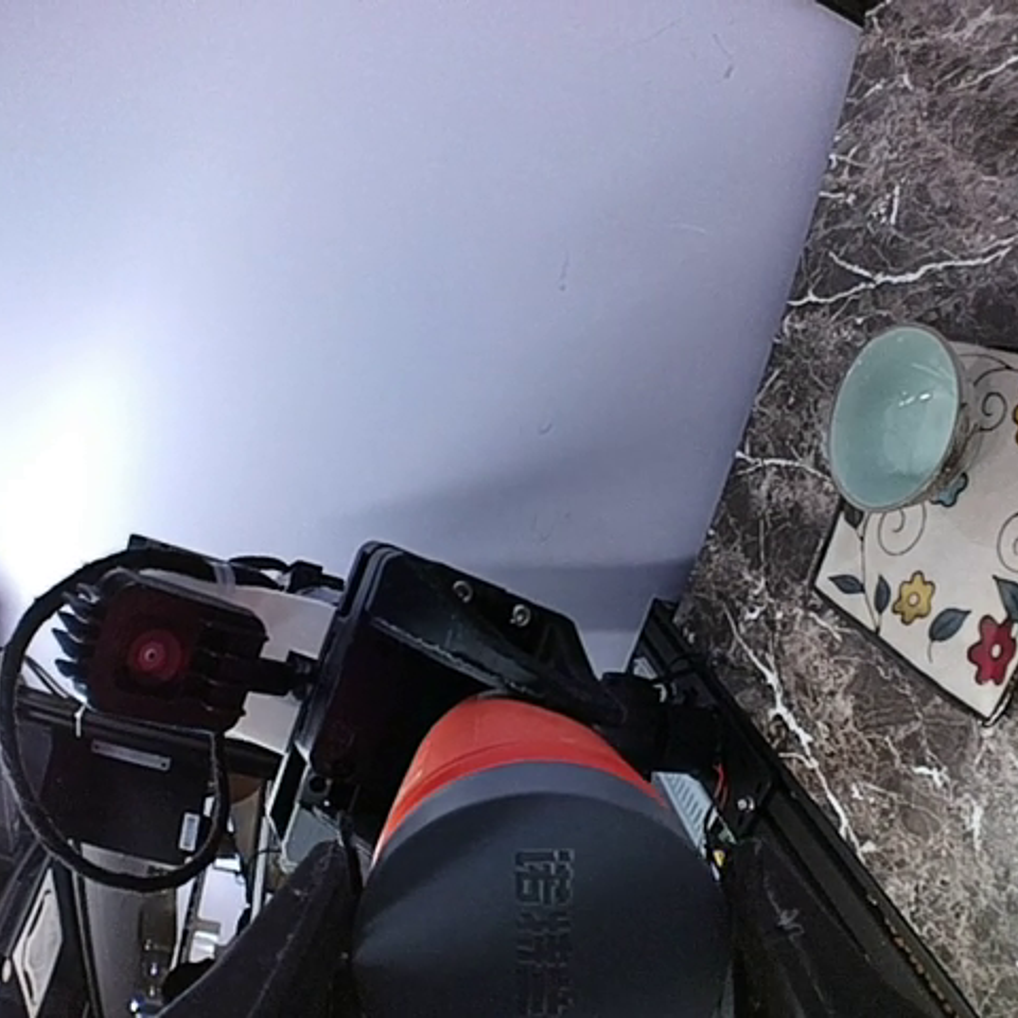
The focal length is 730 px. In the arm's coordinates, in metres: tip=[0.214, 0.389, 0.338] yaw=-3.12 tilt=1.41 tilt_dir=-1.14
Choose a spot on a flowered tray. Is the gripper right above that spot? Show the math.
Flowered tray: at (951, 577)
Going straight down, the gripper lands at: (540, 879)
Offset right in the picture ≈ -0.123 m (measured parallel to the ground, though from here the point appears right of the landing spot)
Offset up in the picture ≈ 0.203 m
Picture right, in the arm's axes = (cos(yaw), sin(yaw)) = (cos(-3.12), sin(-3.12)) = (-1.000, -0.022)
Picture up, in the arm's axes = (-sin(yaw), cos(yaw)) = (0.022, -1.000)
Move = offset right × picture right + offset up × picture up = -0.123 × (-1.000, -0.022) + 0.203 × (0.022, -1.000) = (0.127, -0.200) m
Goal = tip + move = (0.214, 0.389) + (0.127, -0.200) = (0.341, 0.189) m
Length of the move = √(0.127² + (-0.200)²) = 0.237 m
Lined up (within 0.02 m)? 0.237 ≥ 0.02, so no
